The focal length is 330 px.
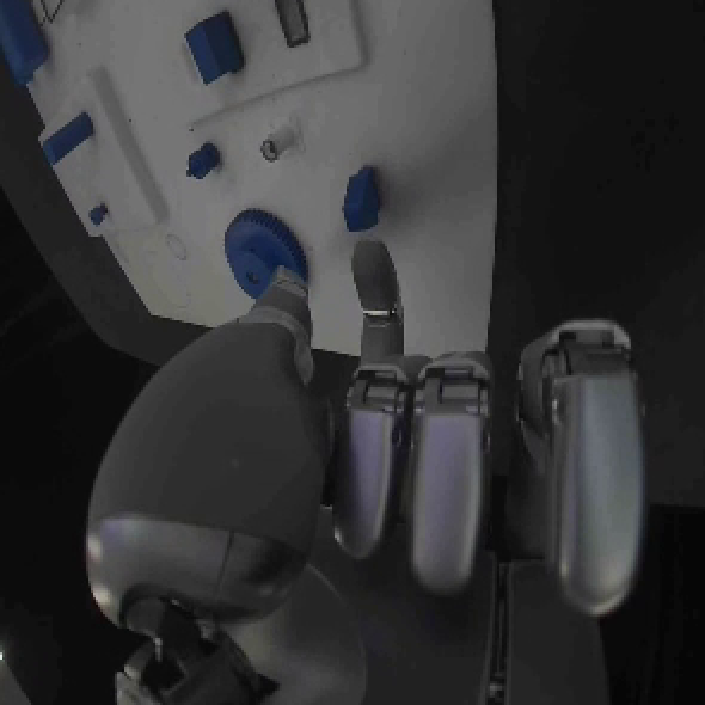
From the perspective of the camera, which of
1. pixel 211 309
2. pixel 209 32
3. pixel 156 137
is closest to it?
pixel 209 32

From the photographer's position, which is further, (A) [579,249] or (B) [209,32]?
(A) [579,249]

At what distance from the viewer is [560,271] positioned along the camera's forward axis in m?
0.140

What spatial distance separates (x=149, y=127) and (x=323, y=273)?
14.5 cm

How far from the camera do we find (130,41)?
12.9 cm

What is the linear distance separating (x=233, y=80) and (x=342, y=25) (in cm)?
6.2

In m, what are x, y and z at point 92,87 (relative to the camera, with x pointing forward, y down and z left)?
(0.144, -0.141, 0.172)

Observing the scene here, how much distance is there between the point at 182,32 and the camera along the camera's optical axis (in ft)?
0.373

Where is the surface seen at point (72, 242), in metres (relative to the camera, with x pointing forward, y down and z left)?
(0.337, -0.117, 0.386)

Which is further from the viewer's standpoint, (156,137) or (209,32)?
(156,137)

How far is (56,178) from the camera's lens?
10.00 inches

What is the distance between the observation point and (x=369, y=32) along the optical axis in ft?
0.337

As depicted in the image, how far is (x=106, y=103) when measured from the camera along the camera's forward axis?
0.507 ft

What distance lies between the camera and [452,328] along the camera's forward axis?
189 mm

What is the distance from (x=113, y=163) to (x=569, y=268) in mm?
299

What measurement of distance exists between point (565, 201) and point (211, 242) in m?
0.228

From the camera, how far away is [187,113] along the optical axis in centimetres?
14.7

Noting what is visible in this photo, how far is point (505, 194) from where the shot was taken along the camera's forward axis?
0.424ft

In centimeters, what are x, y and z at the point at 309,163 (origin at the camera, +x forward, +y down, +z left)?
(15.4, -7.7, 2.1)

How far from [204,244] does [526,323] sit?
22.9 centimetres

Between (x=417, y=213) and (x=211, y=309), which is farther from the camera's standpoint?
(x=211, y=309)

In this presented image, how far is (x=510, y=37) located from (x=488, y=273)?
89 mm

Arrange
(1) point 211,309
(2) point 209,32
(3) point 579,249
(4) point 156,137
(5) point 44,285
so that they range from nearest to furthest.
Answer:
1. (2) point 209,32
2. (3) point 579,249
3. (4) point 156,137
4. (1) point 211,309
5. (5) point 44,285
